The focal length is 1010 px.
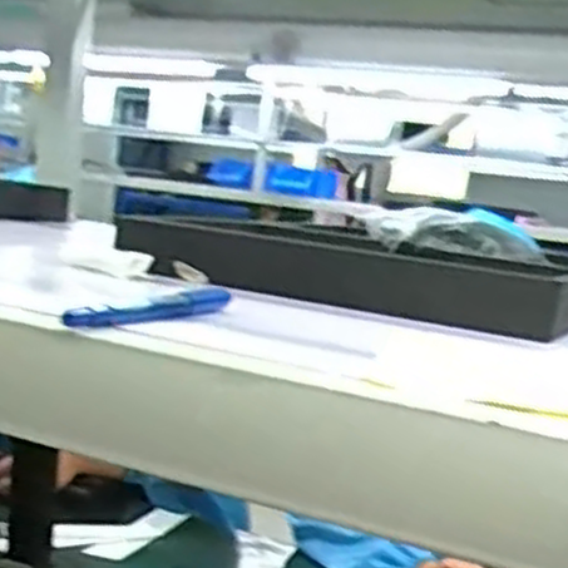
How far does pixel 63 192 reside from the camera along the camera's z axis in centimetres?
106.1

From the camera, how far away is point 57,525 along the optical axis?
1.217 meters

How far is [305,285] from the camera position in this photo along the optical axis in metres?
0.796

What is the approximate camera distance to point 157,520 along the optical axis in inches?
55.57

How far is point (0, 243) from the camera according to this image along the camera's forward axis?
93.0 cm

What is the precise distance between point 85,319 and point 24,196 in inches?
25.60

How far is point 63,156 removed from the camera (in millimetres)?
1063

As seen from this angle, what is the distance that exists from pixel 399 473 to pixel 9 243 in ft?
2.190

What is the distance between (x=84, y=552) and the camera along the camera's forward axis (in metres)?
1.232

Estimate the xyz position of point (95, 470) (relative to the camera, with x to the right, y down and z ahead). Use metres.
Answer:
(-0.265, 0.262, 1.388)

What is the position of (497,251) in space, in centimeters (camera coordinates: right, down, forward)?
(18.3, -2.7, 88.2)

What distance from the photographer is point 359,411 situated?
0.360 meters

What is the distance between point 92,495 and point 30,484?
0.578ft

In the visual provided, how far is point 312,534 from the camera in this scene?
4.710 feet

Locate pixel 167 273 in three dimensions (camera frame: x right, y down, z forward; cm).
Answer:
(-7.4, -0.6, 64.2)
